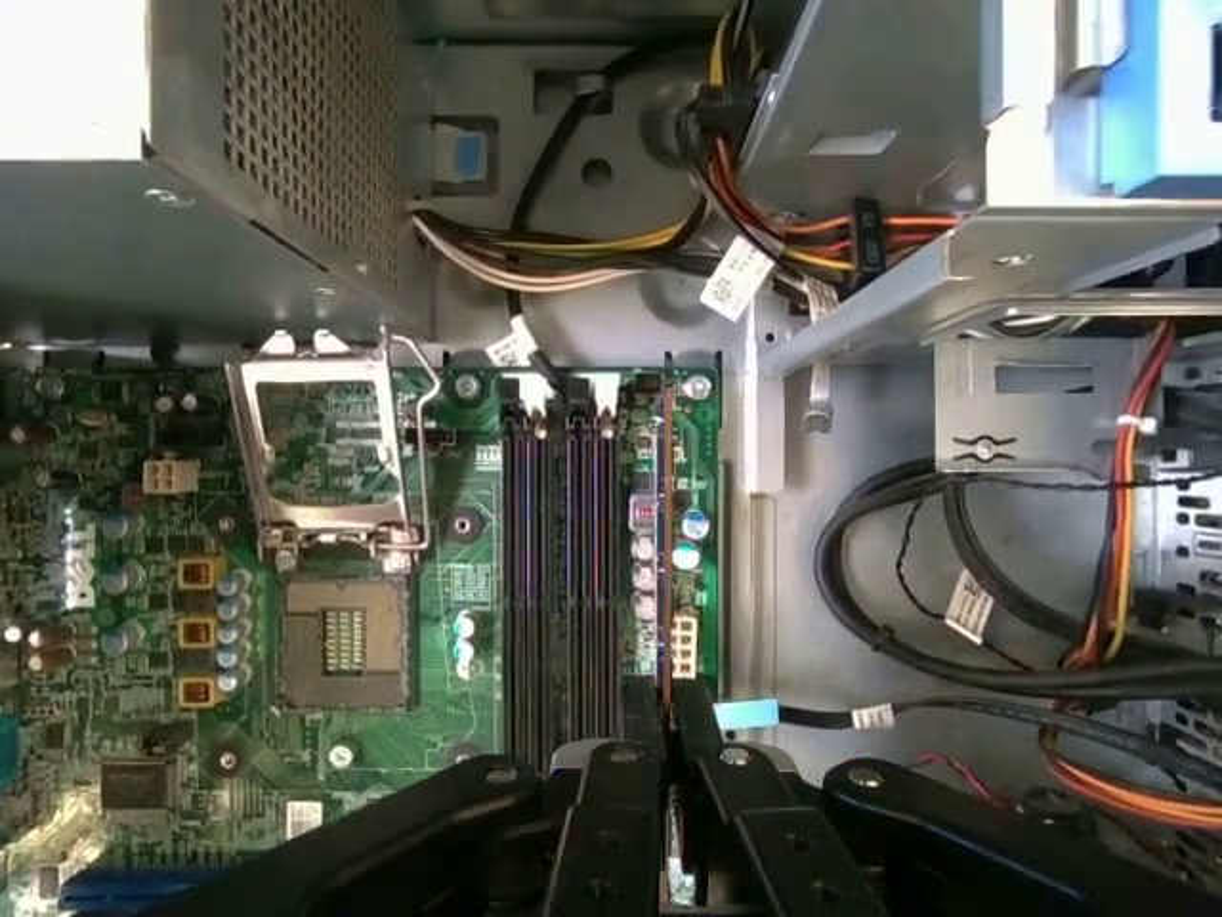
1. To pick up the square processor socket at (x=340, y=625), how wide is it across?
approx. 3.9 cm
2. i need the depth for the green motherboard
approx. 23.0 cm
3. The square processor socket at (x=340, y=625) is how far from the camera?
approx. 23.6 cm
